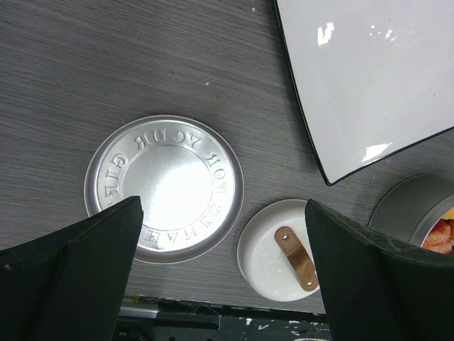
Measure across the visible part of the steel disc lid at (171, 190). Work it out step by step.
True size: about 14.1 cm
Edges: (111, 134), (222, 238)
Size in the image = sqrt((222 - 111)^2 + (238 - 134)^2) = 152 px
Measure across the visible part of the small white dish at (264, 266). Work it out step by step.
True size: about 10.1 cm
Edges: (268, 206), (282, 301)
Size in the image = sqrt((282 - 268)^2 + (301 - 206)^2) = 96 px
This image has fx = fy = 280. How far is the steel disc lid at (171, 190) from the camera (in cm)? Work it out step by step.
Depth = focal length * true size / size in the image = 280 * 14.1 / 152 = 26.0 cm
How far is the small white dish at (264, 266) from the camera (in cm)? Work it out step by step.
Depth = focal length * true size / size in the image = 280 * 10.1 / 96 = 29.5 cm
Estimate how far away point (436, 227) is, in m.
0.284
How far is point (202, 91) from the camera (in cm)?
24.2
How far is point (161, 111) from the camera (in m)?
0.239
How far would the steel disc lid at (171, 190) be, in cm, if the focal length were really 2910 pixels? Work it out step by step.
Depth = focal length * true size / size in the image = 2910 * 14.1 / 152 = 269.9 cm
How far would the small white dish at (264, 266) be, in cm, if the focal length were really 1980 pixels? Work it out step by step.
Depth = focal length * true size / size in the image = 1980 * 10.1 / 96 = 208.3 cm
